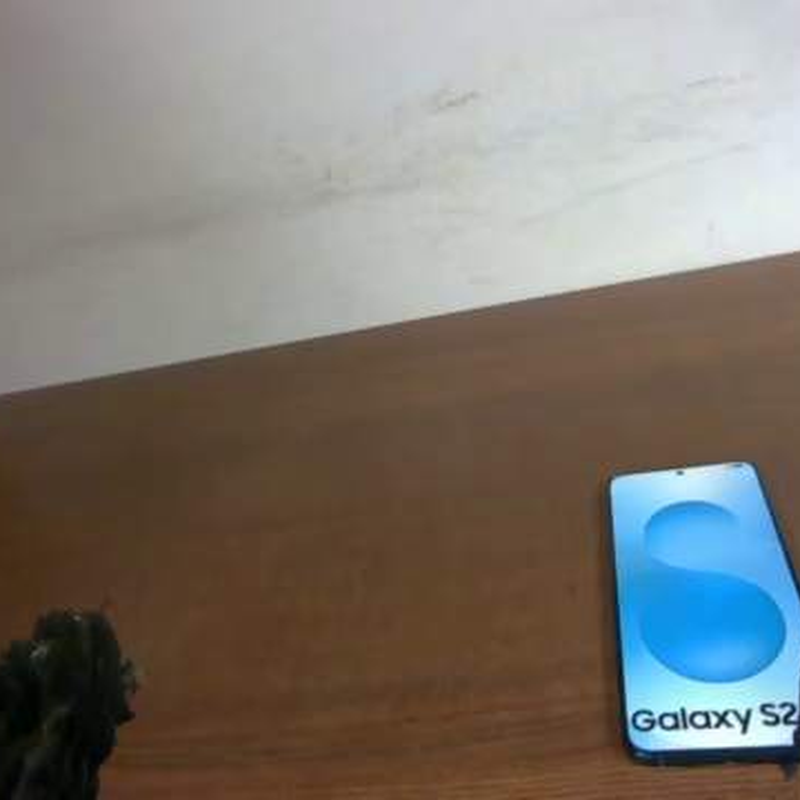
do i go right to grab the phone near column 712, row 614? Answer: Yes
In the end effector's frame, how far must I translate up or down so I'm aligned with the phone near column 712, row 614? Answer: 13.3 cm down
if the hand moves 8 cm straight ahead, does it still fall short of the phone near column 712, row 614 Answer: Yes
